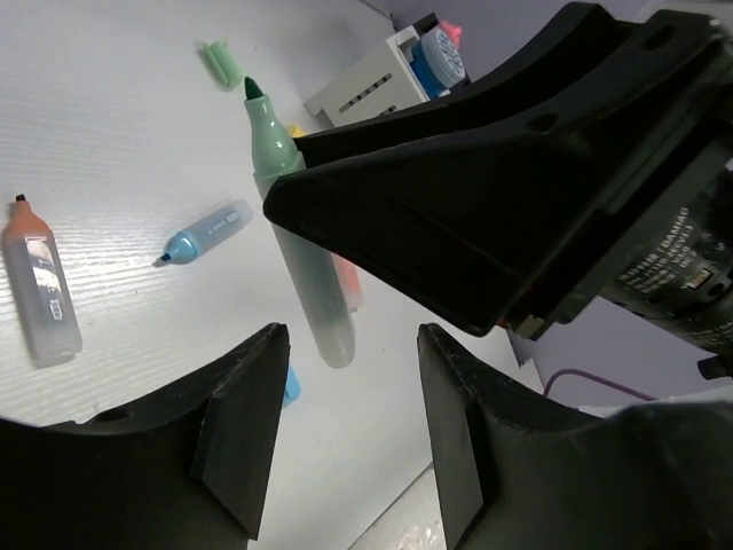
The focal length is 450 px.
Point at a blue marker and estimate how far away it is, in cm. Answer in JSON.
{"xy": [206, 233], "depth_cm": 36.1}
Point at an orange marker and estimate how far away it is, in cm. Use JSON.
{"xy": [40, 292], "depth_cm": 25.7}
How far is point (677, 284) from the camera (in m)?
0.151
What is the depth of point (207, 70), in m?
0.430
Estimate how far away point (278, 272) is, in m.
0.421
